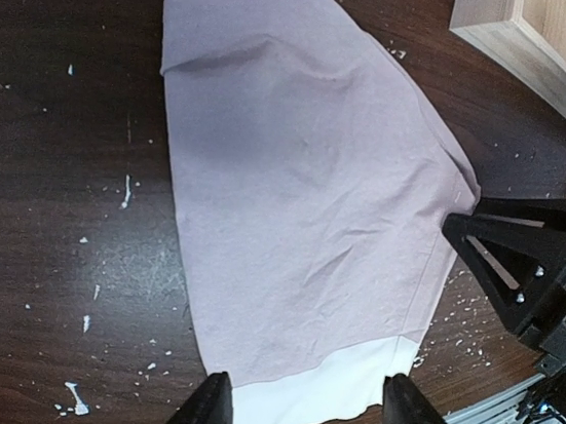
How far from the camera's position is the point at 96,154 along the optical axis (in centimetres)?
14.3

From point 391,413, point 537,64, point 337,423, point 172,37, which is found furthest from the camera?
point 337,423

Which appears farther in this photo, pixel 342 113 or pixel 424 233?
pixel 424 233

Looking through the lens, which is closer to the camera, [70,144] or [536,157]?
[70,144]

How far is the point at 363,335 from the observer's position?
0.212 m

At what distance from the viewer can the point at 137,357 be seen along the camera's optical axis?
17.9cm

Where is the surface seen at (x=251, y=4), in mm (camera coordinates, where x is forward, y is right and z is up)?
(137, -16, 93)

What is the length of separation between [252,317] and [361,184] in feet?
0.307

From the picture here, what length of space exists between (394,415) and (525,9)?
0.262 metres

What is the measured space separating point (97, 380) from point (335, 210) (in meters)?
0.178

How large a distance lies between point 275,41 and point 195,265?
11.4cm

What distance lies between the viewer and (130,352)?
177 millimetres

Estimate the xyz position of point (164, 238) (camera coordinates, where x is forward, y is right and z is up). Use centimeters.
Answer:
(16.4, -5.8, -1.3)

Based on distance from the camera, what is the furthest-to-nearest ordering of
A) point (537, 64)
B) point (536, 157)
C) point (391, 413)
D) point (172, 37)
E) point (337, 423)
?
point (337, 423)
point (536, 157)
point (537, 64)
point (172, 37)
point (391, 413)

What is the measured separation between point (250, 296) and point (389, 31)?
0.160 metres

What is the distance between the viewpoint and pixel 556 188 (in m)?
0.239

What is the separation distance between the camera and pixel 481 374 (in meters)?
0.291

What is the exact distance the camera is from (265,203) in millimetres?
168

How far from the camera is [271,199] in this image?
16.8cm

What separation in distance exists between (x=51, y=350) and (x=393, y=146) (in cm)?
23.0

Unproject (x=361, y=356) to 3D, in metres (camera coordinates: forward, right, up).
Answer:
(0.218, 0.053, -0.099)

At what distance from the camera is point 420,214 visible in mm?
195

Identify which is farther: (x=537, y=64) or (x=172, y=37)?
(x=537, y=64)
